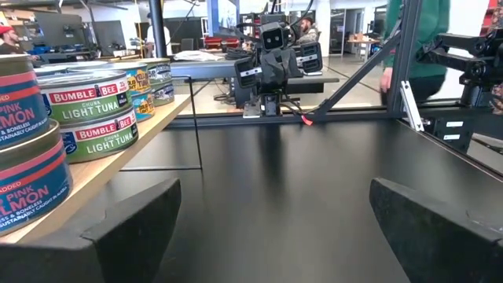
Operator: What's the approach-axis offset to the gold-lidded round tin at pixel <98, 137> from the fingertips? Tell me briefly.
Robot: 0.104 m or so.
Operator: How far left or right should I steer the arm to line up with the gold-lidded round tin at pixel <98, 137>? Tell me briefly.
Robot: Looks like 0.140 m to the left.
